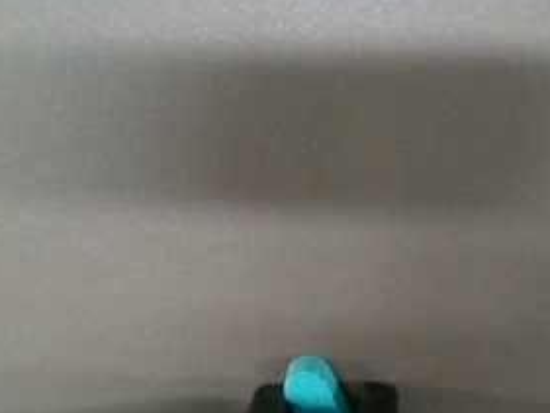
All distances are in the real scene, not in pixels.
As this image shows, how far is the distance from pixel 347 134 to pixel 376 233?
0.021 metres

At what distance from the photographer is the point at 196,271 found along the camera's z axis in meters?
0.156

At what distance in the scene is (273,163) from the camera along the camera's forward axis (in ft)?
0.488

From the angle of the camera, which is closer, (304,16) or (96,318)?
(304,16)

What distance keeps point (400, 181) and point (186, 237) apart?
44 millimetres

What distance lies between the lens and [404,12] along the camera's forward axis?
0.454 ft

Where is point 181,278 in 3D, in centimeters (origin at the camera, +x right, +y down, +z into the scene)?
(-1.8, 1.4, 15.7)

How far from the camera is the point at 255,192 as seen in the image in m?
0.151

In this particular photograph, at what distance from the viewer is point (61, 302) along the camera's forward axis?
16.1 centimetres

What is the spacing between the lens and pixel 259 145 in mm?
148

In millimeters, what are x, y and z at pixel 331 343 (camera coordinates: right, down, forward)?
(12, 28, 157)

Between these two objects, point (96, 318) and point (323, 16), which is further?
point (96, 318)

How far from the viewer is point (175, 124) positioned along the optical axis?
5.85 inches

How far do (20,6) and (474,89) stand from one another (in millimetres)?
87

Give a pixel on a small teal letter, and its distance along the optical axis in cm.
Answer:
[312,388], 15.3 cm

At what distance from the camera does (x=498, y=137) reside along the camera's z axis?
0.143 metres

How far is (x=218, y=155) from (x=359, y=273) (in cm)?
3.6
